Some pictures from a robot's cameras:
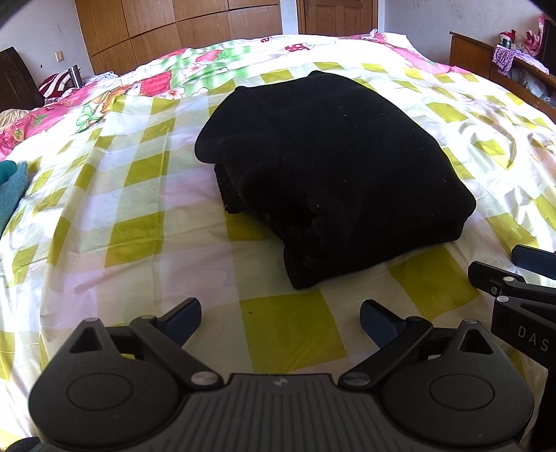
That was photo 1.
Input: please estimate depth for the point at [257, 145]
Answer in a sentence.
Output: In camera coordinates, the point at [257, 145] has a depth of 183 millimeters.
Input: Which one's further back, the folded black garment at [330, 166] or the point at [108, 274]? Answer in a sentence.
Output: Of the two, the folded black garment at [330, 166] and the point at [108, 274], the farther is the point at [108, 274].
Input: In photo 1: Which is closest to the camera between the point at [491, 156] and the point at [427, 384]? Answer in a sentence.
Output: Looking at the point at [491, 156] and the point at [427, 384], the camera sits closer to the point at [427, 384].
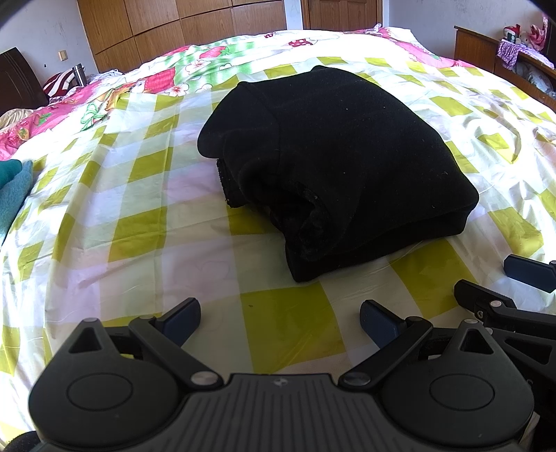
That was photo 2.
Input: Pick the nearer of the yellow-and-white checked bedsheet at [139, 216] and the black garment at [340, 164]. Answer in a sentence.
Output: Measured from the camera, the closer of the yellow-and-white checked bedsheet at [139, 216] and the black garment at [340, 164] is the black garment.
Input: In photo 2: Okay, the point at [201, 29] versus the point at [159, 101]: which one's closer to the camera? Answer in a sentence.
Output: For the point at [201, 29] versus the point at [159, 101], closer to the camera is the point at [159, 101].
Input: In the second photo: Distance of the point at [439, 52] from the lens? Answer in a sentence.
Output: The camera is separated from the point at [439, 52] by 1455 millimeters.
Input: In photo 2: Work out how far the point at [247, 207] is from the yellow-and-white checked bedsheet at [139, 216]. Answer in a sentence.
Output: The distance of the point at [247, 207] from the yellow-and-white checked bedsheet at [139, 216] is about 107 millimeters.
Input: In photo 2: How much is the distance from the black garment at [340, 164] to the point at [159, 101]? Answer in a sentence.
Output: In the real scene, the black garment at [340, 164] and the point at [159, 101] are separated by 430 millimeters, point to point.
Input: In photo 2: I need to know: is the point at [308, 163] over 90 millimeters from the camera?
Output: Yes.
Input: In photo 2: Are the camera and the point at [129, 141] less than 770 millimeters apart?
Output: Yes.
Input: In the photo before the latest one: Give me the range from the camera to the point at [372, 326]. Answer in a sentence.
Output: Relative to the camera, the point at [372, 326] sits at a depth of 126 millimeters.
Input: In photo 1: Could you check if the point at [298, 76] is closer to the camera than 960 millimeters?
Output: Yes.
